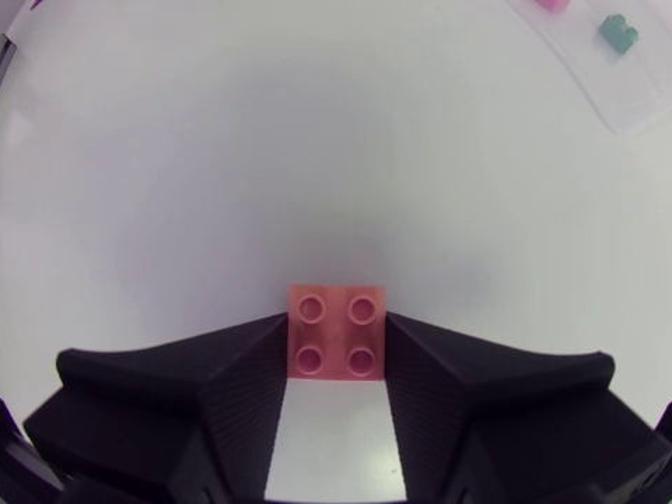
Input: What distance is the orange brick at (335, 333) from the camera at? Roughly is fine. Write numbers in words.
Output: nine centimetres
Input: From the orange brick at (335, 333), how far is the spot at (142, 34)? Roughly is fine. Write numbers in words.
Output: twenty-three centimetres
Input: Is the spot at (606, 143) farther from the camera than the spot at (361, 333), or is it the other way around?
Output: the spot at (606, 143)
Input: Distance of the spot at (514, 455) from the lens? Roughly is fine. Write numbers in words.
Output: three centimetres
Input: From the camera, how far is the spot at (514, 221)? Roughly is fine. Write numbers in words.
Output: twelve centimetres
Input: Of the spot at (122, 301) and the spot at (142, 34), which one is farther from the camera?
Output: the spot at (142, 34)
